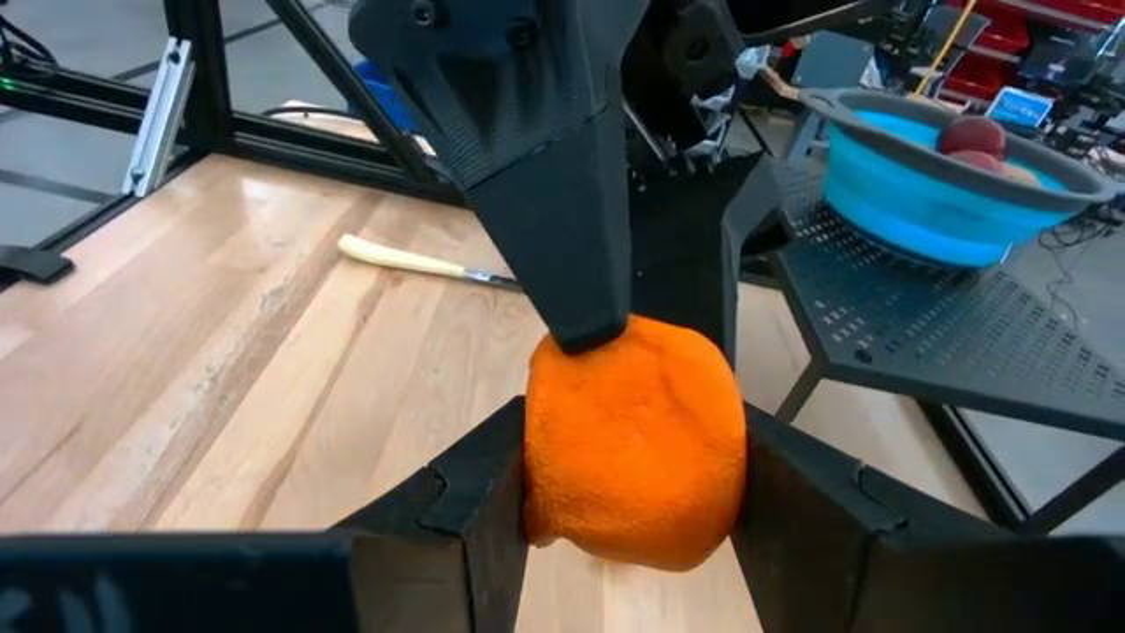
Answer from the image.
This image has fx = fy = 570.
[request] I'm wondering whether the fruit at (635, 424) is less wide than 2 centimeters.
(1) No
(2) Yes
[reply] (1)
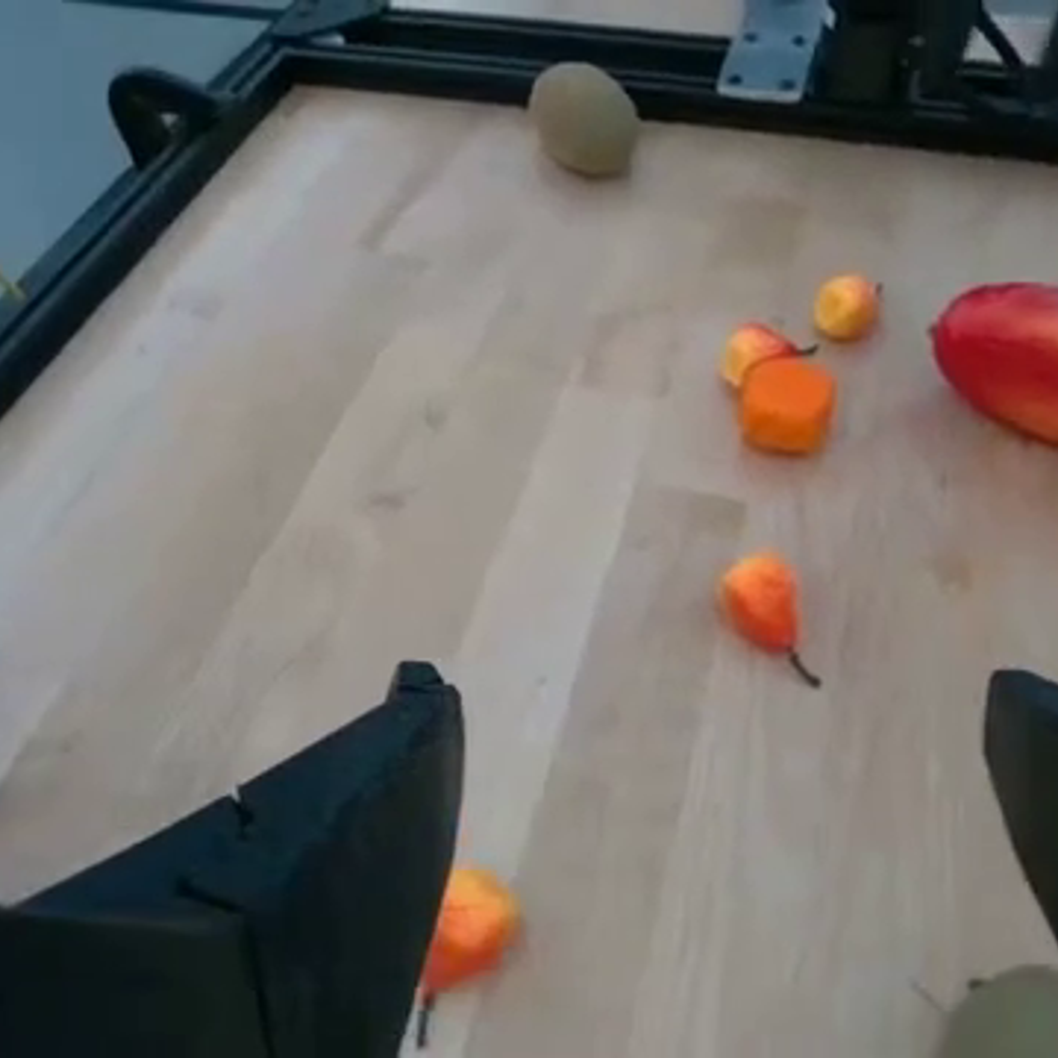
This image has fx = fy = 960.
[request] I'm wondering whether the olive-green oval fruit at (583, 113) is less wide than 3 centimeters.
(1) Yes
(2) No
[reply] (2)
